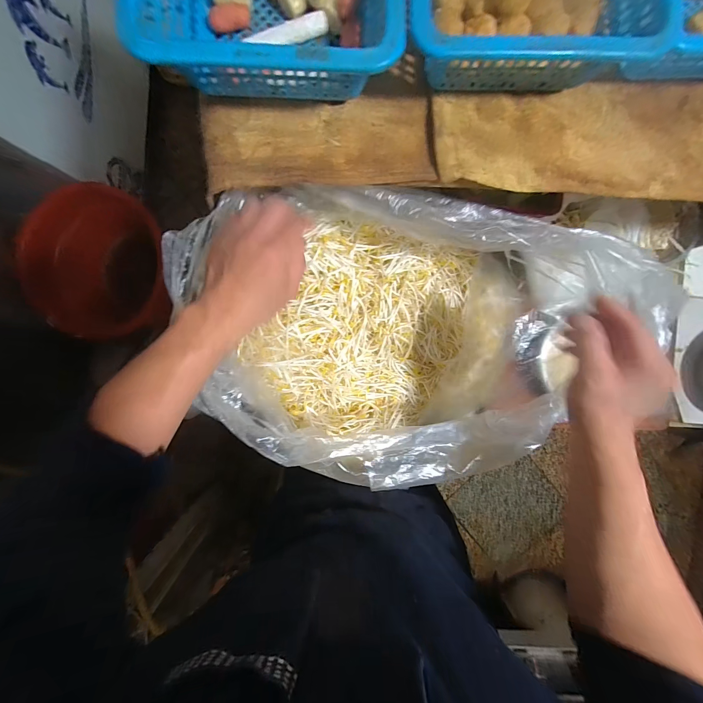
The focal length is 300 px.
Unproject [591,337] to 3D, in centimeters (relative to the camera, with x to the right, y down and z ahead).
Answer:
(24.8, -1.4, 30.5)

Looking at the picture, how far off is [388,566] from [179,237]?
424mm

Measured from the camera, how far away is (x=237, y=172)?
0.940 ft

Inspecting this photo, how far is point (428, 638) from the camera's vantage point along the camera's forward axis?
0.728ft

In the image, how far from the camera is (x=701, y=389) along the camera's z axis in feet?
2.09

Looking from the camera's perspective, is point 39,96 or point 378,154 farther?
point 39,96

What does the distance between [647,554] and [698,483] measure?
189.9cm

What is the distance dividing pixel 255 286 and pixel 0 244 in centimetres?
137.9

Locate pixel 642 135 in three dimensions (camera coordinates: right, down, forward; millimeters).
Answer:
(293, -218, 299)

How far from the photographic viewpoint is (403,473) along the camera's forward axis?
420mm

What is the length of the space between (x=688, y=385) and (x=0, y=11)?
1.82 meters

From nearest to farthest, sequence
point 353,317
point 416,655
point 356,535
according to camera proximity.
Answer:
1. point 416,655
2. point 356,535
3. point 353,317

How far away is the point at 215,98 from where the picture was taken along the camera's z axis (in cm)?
28.7

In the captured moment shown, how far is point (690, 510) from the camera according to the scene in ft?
4.68

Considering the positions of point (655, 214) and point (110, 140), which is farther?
point (110, 140)

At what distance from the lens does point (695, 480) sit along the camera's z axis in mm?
1470

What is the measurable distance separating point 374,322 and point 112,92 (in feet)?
4.24

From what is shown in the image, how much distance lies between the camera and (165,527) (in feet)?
3.33

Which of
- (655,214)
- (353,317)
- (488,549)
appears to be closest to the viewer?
(353,317)

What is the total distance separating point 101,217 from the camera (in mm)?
928

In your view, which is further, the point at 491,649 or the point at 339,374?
the point at 339,374

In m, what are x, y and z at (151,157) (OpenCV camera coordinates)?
(-0.789, -0.766, 1.168)

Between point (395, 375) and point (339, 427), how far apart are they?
0.14m
